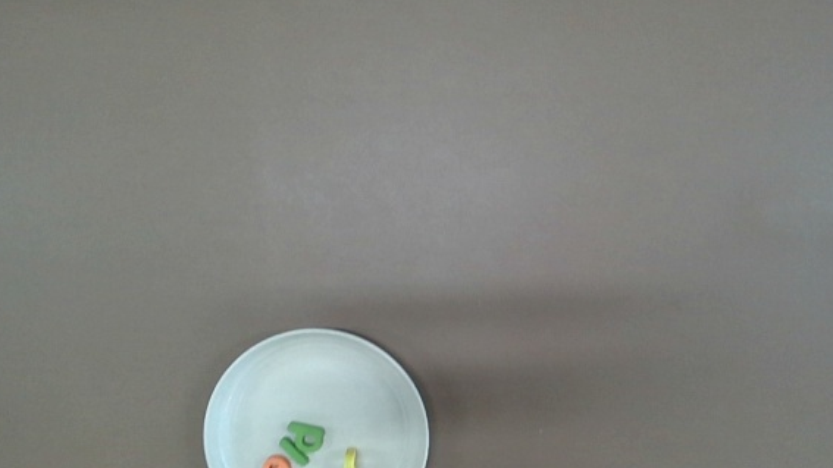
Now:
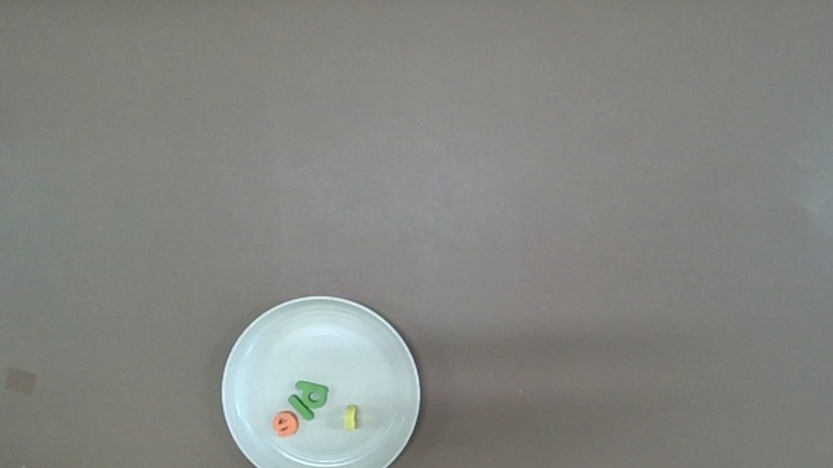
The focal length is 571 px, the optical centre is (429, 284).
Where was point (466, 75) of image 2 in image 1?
[481, 72]
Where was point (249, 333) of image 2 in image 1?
[233, 370]
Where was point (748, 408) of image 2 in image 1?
[795, 449]
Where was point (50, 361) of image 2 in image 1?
[7, 400]
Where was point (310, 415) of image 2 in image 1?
[304, 460]
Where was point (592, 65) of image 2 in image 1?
[626, 61]
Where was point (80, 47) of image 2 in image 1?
[31, 38]
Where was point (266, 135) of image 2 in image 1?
[251, 142]
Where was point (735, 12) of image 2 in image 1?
out of view
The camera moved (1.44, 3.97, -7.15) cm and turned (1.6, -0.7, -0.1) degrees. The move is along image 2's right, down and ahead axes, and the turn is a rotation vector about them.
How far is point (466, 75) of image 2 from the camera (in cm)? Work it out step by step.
In image 1: (481, 72)
Lens distortion: small
Without the rotation = (481, 72) rotated by (-1.6, 0.7, 0.1) degrees = (488, 90)
Shift in x = 488 − 466 = 22 px
Pixels from centre = 488 − 429 = 59 px
Depth = (focal length × move right − pixels from centre × move ahead) ÷ shift = (571 × 1.44 − 59 × (-7.15)) ÷ 22 = (822.24 − (-421.85)) ÷ 22 = 1244.09 ÷ 22 = 56.5 cm
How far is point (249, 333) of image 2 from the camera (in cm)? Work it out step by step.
In image 1: (233, 370)
Lens distortion: small
Without the rotation = (233, 370) rotated by (-1.6, 0.7, 0.1) degrees = (240, 386)
Shift in y = 386 − 333 = 53 px
Pixels from centre = 386 − 284 = 102 px
Depth = (focal length × move down − pixels from centre × move ahead) ÷ shift = (571 × 3.97 − 102 × (-7.15)) ÷ 53 = (2266.87 − (-729.3)) ÷ 53 = 2996.17 ÷ 53 = 56.5 cm
